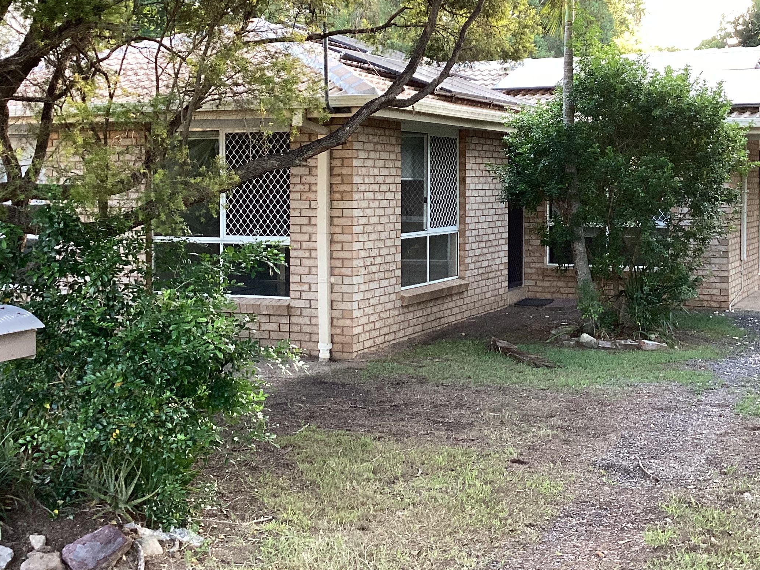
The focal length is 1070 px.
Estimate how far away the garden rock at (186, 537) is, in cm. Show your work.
Endpoints: (171, 528), (202, 544)
True size ≈ 16.4 cm
Size in the image = √((202 - 171)² + (544 - 528)²) = 35 px
Distance = focal length × true size / size in the image = 1070 × 16.4 / 35 = 501.4 cm
